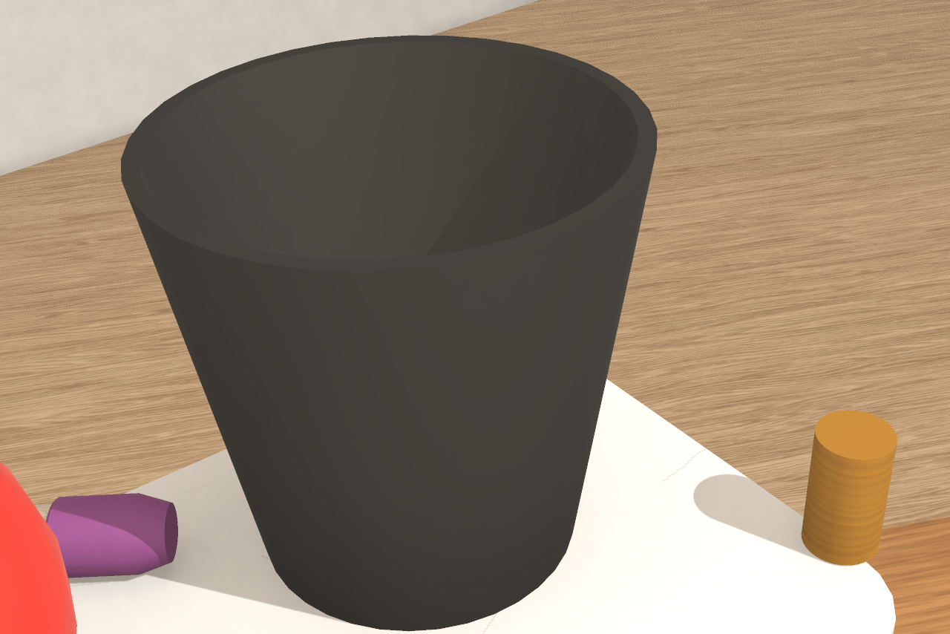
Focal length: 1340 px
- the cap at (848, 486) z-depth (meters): 0.24
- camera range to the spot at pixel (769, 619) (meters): 0.24
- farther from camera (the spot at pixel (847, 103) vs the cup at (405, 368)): spot at pixel (847, 103)
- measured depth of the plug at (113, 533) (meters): 0.24
